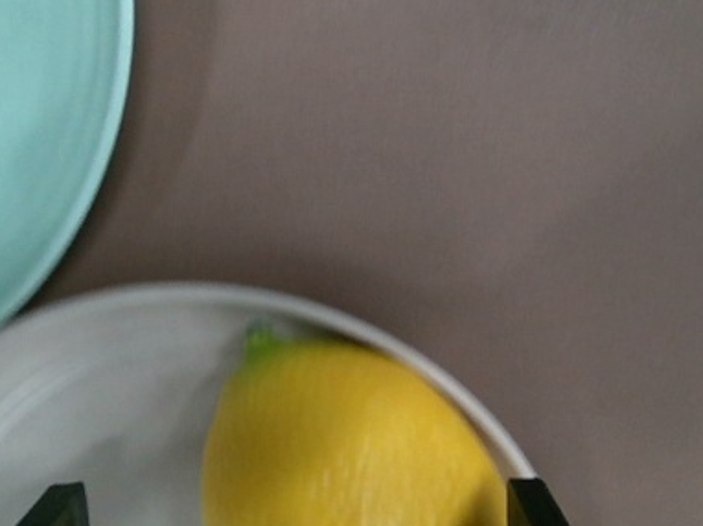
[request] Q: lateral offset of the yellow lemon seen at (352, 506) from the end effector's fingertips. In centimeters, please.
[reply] Right 1.2 cm
